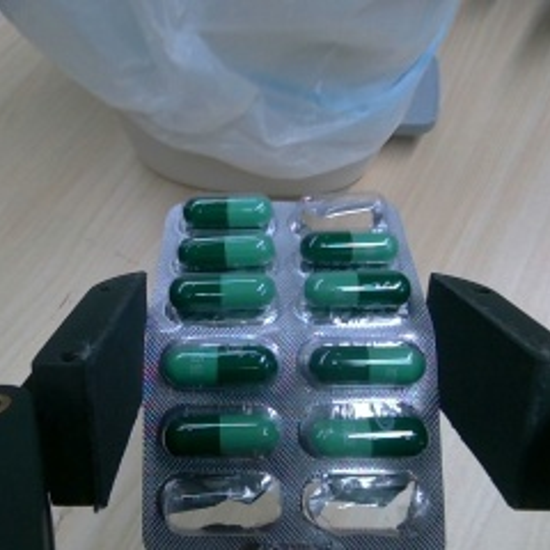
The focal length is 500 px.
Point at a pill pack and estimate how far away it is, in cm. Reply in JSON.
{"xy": [294, 450], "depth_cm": 8.0}
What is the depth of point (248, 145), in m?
0.235
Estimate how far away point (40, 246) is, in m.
0.335
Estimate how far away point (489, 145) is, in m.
0.342
